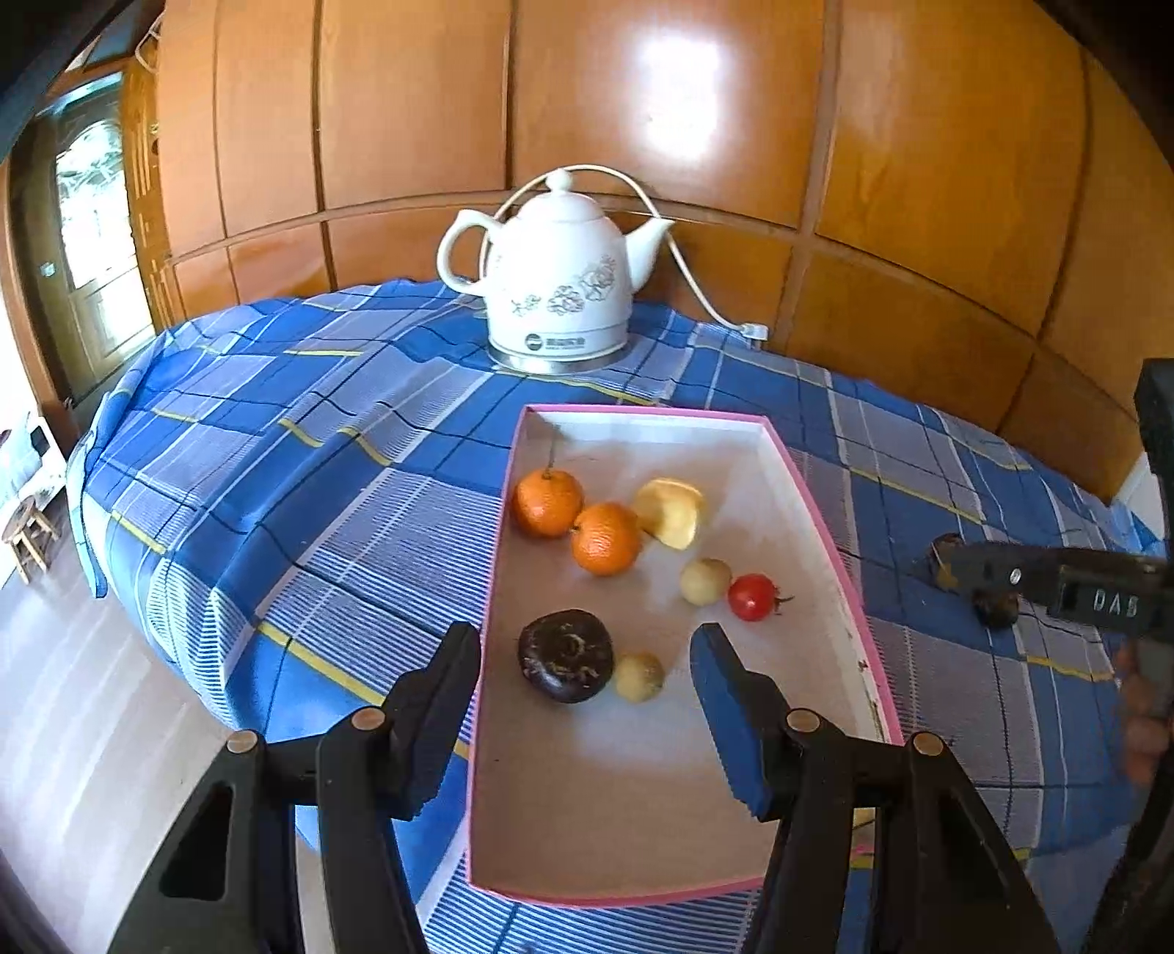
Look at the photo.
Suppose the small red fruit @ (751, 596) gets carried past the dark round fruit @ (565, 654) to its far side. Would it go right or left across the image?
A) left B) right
A
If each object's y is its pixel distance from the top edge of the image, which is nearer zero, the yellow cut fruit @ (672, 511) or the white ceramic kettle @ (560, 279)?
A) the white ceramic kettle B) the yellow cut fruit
A
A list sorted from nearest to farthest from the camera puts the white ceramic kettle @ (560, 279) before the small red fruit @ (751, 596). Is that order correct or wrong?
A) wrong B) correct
A
